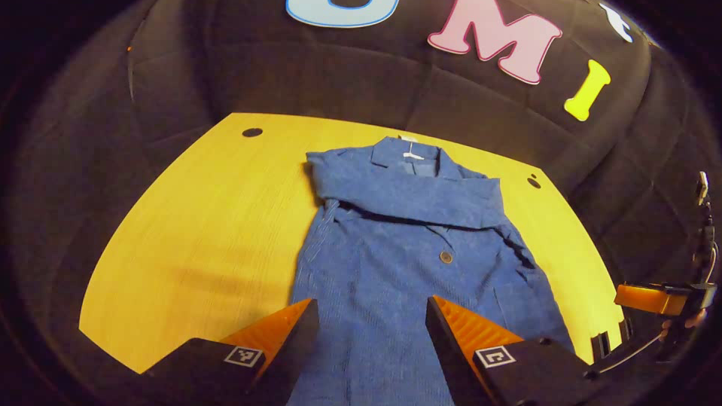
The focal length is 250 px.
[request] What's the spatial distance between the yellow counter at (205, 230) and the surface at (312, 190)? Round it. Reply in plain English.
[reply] As the crow flies, the yellow counter at (205, 230) to the surface at (312, 190) is 19 centimeters.
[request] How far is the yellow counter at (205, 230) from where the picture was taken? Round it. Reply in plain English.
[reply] The z-distance from the camera to the yellow counter at (205, 230) is 31 centimeters.
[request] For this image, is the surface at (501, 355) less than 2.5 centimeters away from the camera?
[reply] nope
